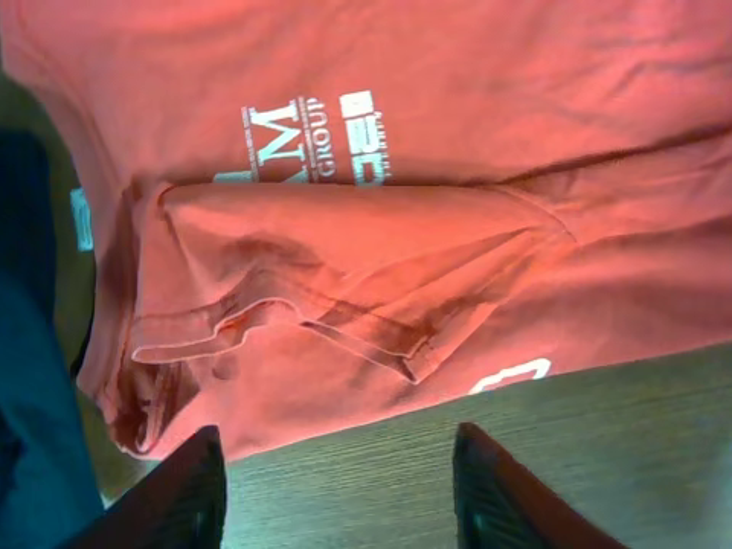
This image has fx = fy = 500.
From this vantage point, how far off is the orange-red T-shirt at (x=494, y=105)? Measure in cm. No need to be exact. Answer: 24 cm.
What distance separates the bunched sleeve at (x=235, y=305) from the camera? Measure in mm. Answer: 227 mm.
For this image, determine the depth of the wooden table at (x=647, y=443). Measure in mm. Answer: 247 mm.
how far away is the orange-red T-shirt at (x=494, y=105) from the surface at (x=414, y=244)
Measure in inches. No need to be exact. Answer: 3 in.
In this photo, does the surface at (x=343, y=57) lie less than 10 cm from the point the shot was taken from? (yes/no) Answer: No.
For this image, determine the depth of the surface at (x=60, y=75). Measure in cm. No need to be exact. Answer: 26 cm.
